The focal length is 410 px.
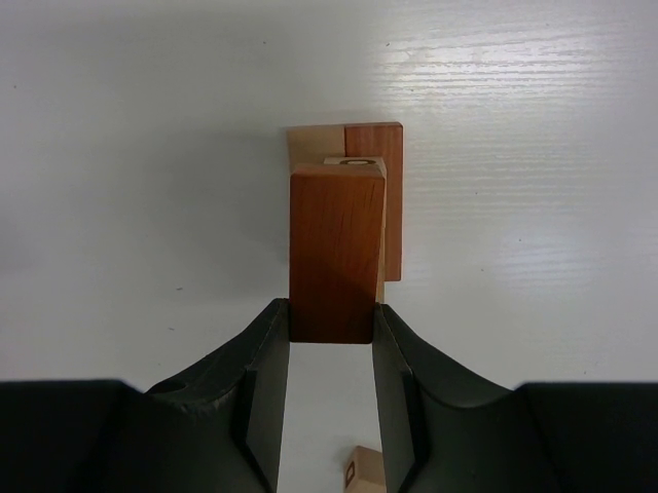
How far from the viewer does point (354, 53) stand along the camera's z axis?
8.03 inches

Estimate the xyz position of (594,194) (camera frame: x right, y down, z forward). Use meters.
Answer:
(0.147, -0.032, 0.228)

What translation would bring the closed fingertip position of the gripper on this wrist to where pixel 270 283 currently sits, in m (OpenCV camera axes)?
(-0.039, -0.001, 0.110)

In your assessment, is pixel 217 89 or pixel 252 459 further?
pixel 217 89

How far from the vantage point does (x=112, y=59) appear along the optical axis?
20.9 cm

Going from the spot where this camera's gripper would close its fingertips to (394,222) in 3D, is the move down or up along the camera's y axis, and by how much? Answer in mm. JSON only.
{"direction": "up", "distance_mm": 38}

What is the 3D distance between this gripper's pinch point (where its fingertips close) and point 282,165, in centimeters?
10.9

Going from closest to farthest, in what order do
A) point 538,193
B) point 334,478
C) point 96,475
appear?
point 96,475
point 538,193
point 334,478

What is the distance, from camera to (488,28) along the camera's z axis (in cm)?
19.7

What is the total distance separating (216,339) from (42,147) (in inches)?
6.12

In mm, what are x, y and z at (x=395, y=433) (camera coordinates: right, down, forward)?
(13, 41, 91)

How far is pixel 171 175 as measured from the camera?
0.232 meters

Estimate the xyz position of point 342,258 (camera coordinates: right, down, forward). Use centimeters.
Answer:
(0.2, 0.2, 13.5)

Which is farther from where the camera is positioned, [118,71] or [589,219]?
[589,219]

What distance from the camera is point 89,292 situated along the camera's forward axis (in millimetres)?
266

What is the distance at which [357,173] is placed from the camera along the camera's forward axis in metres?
0.129

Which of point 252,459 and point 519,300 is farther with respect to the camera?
point 519,300

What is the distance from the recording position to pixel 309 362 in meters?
0.283

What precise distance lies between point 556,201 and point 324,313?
6.55 inches

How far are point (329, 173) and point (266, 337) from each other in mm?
56

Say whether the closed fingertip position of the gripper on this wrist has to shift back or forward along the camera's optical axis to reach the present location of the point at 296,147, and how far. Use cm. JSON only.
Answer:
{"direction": "forward", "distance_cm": 6.3}

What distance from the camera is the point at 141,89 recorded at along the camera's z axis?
0.703ft

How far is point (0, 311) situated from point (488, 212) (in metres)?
0.329

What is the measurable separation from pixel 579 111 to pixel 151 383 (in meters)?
0.327

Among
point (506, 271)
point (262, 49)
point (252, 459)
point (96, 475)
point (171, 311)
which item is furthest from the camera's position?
point (171, 311)

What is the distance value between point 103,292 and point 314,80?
0.632ft

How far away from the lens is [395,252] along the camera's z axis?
0.234 metres
